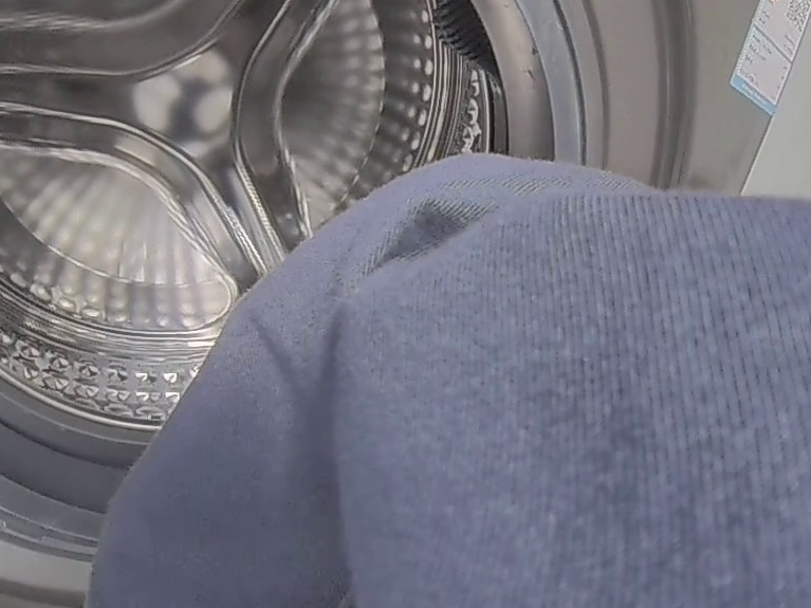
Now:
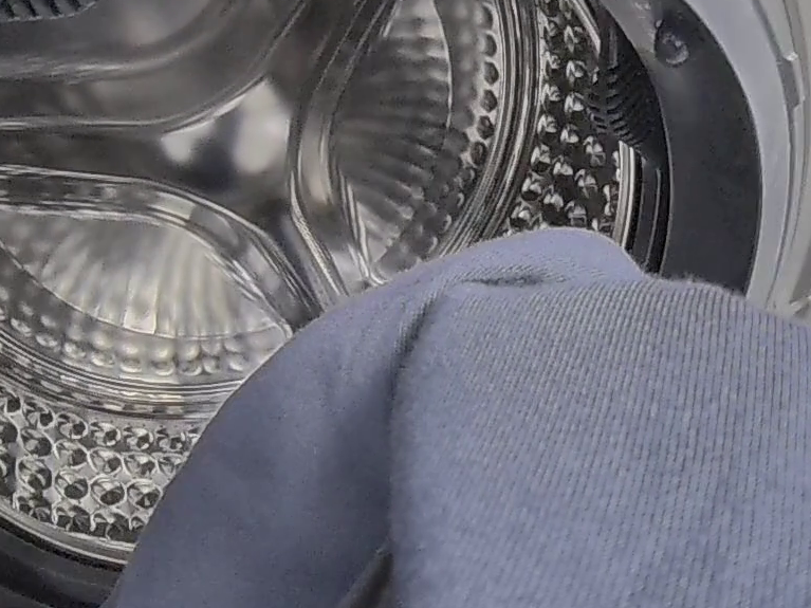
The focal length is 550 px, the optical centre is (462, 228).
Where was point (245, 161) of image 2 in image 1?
[200, 120]
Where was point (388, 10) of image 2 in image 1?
[326, 1]
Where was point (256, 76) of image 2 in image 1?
[209, 42]
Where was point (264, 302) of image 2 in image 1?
[212, 254]
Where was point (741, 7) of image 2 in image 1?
out of view
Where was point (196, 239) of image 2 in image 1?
[155, 185]
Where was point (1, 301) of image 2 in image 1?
out of view
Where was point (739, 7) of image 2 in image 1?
out of view
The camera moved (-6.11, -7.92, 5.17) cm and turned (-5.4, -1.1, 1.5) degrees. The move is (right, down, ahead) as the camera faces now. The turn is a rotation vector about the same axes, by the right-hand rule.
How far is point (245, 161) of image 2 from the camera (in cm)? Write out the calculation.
Same point in image 1: (200, 120)
Lens distortion: too large to triangulate
Estimated depth: about 36.3 cm
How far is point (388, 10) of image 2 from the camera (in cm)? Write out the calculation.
Same point in image 1: (326, 1)
Lens distortion: too large to triangulate
Estimated depth: about 38.9 cm
